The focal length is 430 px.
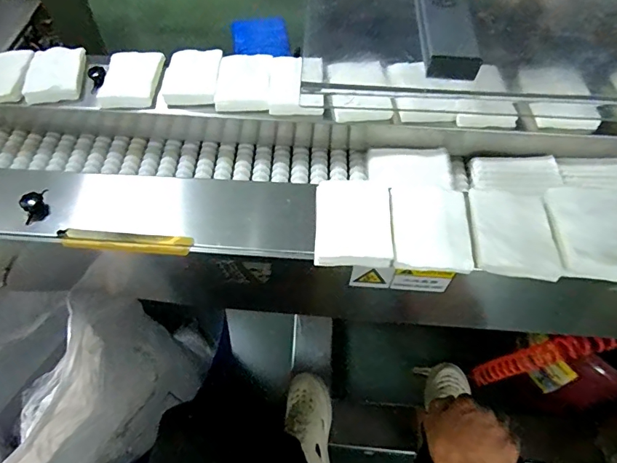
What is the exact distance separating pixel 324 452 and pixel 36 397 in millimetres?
669

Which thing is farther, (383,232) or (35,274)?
(35,274)

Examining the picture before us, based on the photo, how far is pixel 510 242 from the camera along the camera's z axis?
44.5cm

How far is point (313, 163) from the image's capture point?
1.987 ft

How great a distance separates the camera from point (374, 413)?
1.137 meters

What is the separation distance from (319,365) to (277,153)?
2.377 feet

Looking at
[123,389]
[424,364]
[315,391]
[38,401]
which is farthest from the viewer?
[424,364]

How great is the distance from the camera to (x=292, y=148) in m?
0.614

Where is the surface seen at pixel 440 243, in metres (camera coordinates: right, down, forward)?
(0.130, 0.011, 0.445)

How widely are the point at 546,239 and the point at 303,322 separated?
0.807m

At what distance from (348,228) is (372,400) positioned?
0.822 m

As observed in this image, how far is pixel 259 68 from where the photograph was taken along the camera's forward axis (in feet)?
1.917

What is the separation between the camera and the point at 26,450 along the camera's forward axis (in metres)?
0.483

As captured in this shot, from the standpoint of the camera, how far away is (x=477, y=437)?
55.3 centimetres

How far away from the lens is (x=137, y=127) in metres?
0.597

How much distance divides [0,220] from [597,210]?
0.631 m

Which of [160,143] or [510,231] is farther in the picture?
[160,143]

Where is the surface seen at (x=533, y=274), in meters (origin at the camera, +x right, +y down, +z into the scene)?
(0.211, 0.039, 0.432)

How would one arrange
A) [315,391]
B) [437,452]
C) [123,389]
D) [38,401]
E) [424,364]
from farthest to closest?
[424,364] > [315,391] > [123,389] > [437,452] > [38,401]

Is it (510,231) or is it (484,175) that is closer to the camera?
(510,231)

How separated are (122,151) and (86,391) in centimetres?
32.6

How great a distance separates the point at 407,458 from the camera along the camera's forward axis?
3.573ft

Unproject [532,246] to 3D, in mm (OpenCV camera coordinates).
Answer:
(216, 13, 442)
